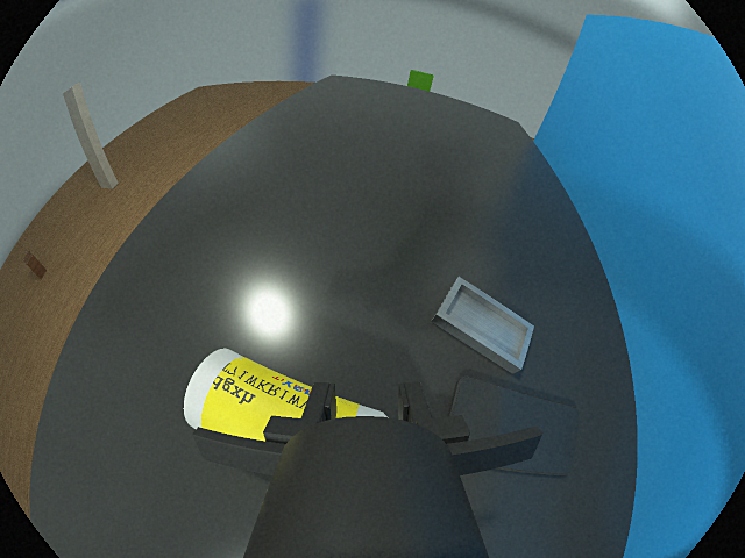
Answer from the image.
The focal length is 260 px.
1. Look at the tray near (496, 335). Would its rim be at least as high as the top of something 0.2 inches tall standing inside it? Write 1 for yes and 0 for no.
1
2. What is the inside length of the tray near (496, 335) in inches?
3.4
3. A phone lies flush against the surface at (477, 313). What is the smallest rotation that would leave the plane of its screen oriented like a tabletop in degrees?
0
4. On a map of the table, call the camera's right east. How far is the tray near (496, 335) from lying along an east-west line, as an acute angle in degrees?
35
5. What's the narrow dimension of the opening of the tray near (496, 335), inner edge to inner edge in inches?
1.7
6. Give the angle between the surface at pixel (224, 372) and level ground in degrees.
26
